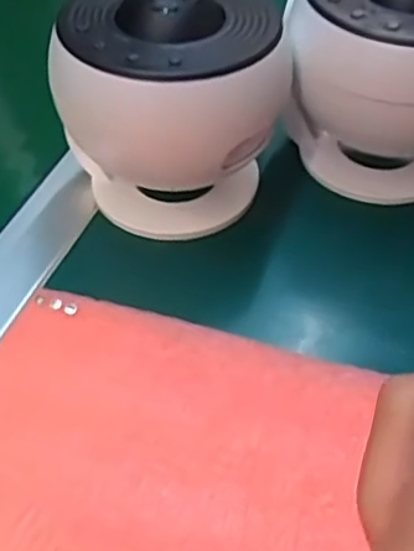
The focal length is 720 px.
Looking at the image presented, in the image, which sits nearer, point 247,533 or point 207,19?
point 247,533

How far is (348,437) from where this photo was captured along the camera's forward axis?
0.29 meters

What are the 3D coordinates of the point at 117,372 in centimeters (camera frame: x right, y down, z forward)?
(-3.9, 4.2, 31.8)

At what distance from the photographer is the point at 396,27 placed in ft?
1.04

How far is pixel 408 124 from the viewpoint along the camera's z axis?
34.2cm

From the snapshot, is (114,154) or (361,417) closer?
(361,417)

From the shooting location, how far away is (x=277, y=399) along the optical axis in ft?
1.00

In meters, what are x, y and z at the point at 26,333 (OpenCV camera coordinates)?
(-0.082, 0.026, 0.335)

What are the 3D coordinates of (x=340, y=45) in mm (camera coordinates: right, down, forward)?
(62, -108, 330)

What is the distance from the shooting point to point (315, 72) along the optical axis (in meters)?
0.35

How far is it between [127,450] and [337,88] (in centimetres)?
19.3

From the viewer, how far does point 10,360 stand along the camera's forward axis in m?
0.33

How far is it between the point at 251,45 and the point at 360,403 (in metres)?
0.16

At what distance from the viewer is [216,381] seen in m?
0.31

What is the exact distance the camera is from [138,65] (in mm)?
307

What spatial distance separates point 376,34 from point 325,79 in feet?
0.12

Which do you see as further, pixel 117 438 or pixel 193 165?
pixel 193 165

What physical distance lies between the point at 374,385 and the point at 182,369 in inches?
3.25

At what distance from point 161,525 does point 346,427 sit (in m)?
0.08

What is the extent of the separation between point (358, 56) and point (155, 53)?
9.3cm

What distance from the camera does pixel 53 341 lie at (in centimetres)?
33.0

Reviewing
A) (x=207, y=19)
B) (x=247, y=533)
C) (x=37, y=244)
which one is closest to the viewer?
(x=247, y=533)

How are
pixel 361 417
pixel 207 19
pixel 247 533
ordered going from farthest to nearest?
pixel 207 19
pixel 361 417
pixel 247 533
